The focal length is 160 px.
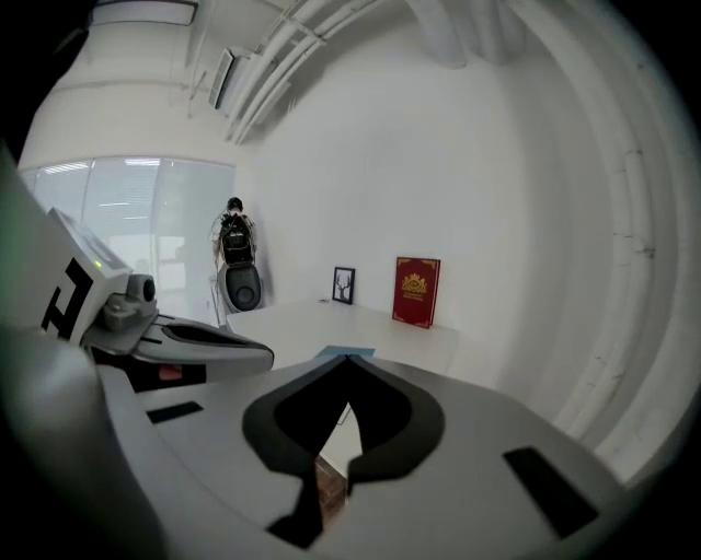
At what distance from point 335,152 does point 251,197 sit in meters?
1.877

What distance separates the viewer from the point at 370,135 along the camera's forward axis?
740 mm

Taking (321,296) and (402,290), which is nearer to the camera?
(402,290)

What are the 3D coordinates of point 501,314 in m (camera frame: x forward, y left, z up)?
(0.455, -0.520, -0.130)

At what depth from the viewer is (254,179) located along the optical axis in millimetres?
2027

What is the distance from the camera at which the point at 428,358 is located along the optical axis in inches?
16.38

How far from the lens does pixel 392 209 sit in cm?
71.5

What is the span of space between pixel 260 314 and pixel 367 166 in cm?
92.0

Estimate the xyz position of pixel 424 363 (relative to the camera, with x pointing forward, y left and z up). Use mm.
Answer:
(394, -194, -232)

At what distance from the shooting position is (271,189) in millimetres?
1591

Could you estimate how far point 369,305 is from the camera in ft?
2.773

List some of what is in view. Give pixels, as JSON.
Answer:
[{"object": "notebook", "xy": [335, 351]}]

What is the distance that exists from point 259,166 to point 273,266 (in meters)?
1.580

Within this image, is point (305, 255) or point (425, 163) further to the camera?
point (305, 255)

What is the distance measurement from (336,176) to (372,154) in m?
0.276

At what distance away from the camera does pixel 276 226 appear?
4.955 ft

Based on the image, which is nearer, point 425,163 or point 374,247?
point 425,163

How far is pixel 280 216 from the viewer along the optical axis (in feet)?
4.718
